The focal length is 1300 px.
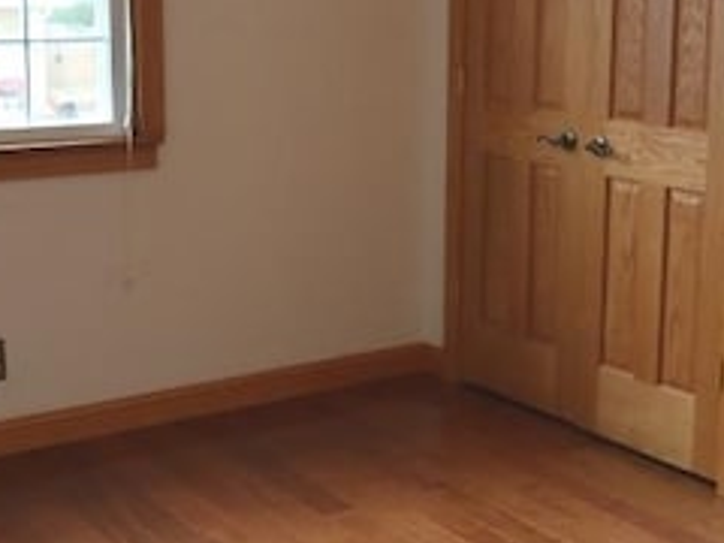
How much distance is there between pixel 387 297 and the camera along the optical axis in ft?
15.4

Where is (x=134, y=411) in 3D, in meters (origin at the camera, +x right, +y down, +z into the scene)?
(-0.71, 0.44, 4.19)

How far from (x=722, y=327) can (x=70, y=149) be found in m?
1.96

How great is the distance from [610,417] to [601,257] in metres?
0.50

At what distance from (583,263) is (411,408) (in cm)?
79

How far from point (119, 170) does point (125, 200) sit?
97mm

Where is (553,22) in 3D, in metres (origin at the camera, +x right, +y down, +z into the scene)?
(0.60, -0.78, 4.02)

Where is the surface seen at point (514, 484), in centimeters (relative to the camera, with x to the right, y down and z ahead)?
(44, 61, 375)

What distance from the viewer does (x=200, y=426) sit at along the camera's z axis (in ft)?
13.9

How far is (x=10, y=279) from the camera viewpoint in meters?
3.91

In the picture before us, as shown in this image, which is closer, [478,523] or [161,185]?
[478,523]

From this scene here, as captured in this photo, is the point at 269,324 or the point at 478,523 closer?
the point at 478,523

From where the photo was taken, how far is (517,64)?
4185 mm

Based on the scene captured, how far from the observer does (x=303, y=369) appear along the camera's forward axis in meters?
4.52

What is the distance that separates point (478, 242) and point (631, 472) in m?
1.02

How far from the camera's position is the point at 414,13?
14.9 feet

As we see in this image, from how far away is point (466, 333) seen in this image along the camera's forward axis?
15.0ft

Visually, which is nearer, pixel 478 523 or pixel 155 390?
pixel 478 523

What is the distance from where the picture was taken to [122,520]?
3.53 meters

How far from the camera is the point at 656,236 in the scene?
12.4ft

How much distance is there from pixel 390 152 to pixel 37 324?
1.36 m
